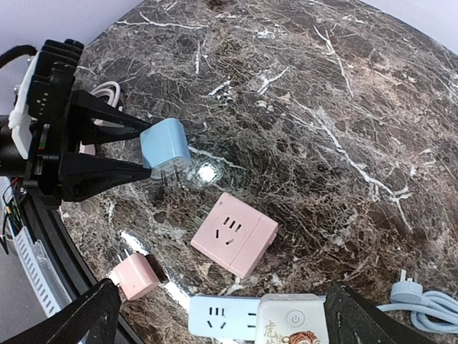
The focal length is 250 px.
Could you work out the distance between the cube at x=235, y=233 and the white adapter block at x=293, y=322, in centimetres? 9.2 centimeters.
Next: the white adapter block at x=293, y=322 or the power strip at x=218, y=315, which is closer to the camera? The white adapter block.
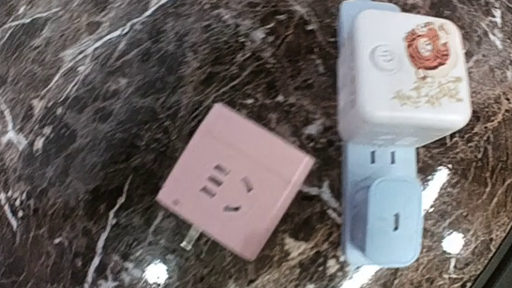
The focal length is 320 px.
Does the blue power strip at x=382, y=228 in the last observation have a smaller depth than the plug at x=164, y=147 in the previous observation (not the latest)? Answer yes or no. Yes.
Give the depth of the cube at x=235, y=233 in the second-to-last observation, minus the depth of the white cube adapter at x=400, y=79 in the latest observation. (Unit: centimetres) 8.4 centimeters.
